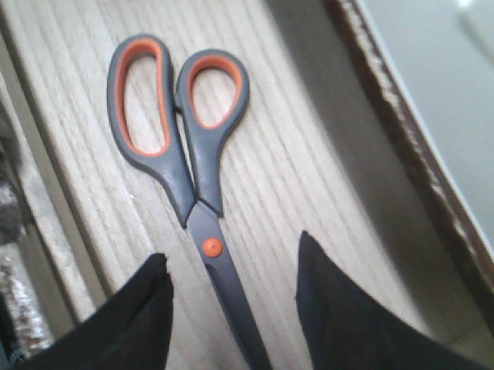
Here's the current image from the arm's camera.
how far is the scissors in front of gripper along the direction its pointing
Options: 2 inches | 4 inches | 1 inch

4 inches

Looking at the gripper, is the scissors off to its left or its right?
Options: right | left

left

